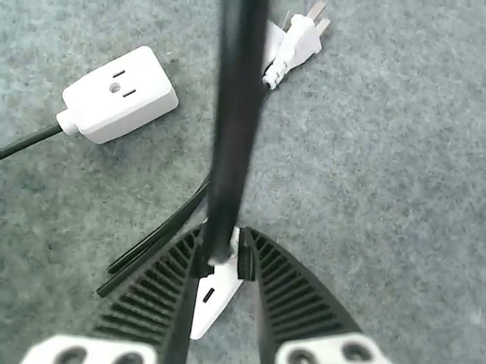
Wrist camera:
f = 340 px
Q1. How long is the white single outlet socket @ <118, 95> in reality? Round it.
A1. The estimated length of the white single outlet socket @ <118, 95> is 6 centimeters.

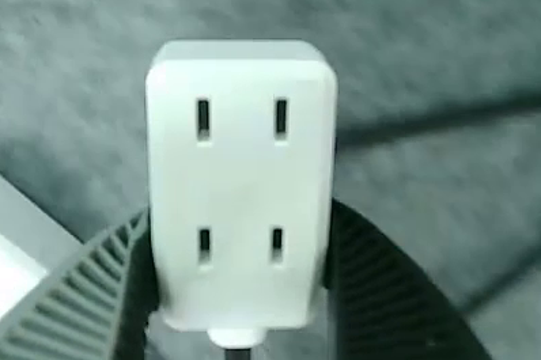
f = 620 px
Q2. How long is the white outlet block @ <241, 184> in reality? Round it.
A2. The estimated length of the white outlet block @ <241, 184> is 6 centimeters.

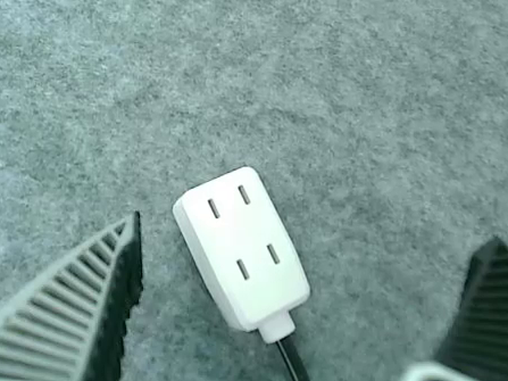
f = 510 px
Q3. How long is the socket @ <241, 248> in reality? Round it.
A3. The estimated length of the socket @ <241, 248> is 5 centimeters.

